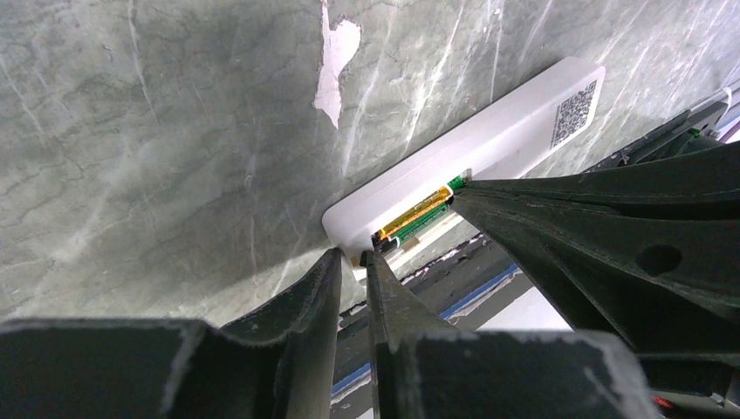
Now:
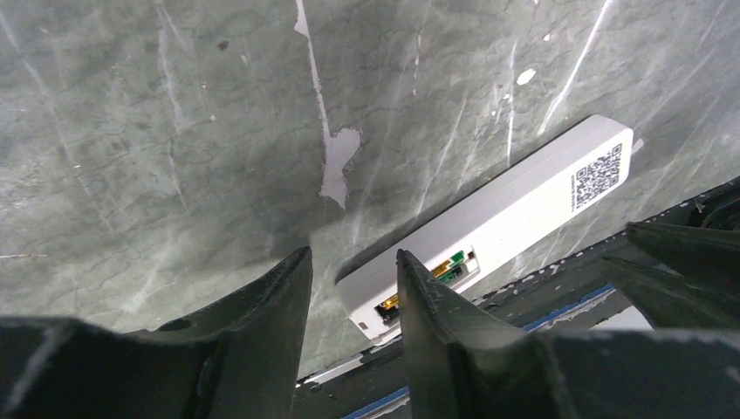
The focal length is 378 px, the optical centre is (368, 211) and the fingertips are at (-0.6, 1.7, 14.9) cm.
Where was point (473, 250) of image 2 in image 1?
[469, 175]
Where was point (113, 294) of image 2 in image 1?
[39, 233]
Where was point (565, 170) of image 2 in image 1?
[554, 99]
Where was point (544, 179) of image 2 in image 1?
[536, 106]
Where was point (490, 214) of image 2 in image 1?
[486, 137]
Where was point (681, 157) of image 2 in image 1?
[617, 106]
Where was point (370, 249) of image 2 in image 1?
[359, 182]
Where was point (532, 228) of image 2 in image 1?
[518, 161]
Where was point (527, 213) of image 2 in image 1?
[517, 140]
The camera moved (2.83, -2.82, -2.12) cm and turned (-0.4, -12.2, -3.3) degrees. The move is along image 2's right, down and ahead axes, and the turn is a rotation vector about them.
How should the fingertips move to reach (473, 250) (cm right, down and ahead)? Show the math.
In image 1: (469, 175)
Lens distortion: small
Corrected for the turn = (469, 175) rotated by (0.4, 12.2, 3.3) degrees = (564, 178)
Shift in x = 564 − 473 = 91 px
Pixels from centre = 564 − 368 = 196 px
Depth = (focal length × move right − pixels from centre × move ahead) ÷ shift = (378 × 2.83 − 196 × (-2.12)) ÷ 91 = (1069.74 − (-415.52)) ÷ 91 = 1485.26 ÷ 91 = 16.3 cm
Right of the camera = (x − centre x) × depth ÷ focal length = (473 − 368) × 16.3 ÷ 378 = 4.5 cm
Down from the camera = (y − centre y) × depth ÷ focal length = (250 − 211) × 16.3 ÷ 378 = 1.7 cm
From the fingertips = (right, down, depth) − fingertips = (4.5, 1.7, 16.3) − (-0.6, 1.7, 14.9) = (5.1, 0.0, 1.4) cm
Between the fingers? no
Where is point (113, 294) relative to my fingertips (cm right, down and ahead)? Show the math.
In image 1: (39, 233)
Lens distortion: small
Corrected for the turn = (39, 233) rotated by (0.4, 12.2, 3.3) degrees = (159, 213)
Shift in y = 213 − 294 = -81 px
Pixels from centre = 213 − 211 = 2 px
Depth = (focal length × move down − pixels from centre × move ahead) ÷ shift = (378 × (-2.82) − 2 × (-2.12)) ÷ (-81) = (-1065.96 − (-4.24)) ÷ (-81) = -1061.72 ÷ (-81) = 13.1 cm
Right of the camera ≈ -9.0 cm
Down from the camera ≈ 2.9 cm
From the fingertips = (right, down, depth) − fingertips = (-9.0, 2.9, 13.1) − (-0.6, 1.7, 14.9) = (-8.4, 1.2, -1.8) cm
Between the fingers? no
